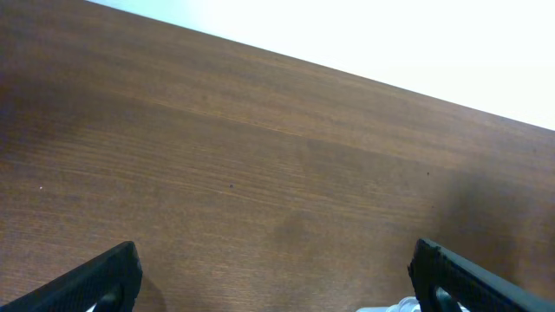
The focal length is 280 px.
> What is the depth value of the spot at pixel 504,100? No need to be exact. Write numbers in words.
Fifty-one centimetres.
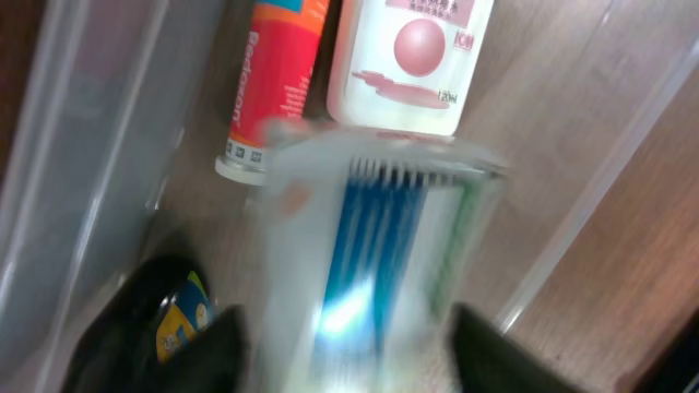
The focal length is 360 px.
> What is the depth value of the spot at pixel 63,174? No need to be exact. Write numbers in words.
Sixteen centimetres.
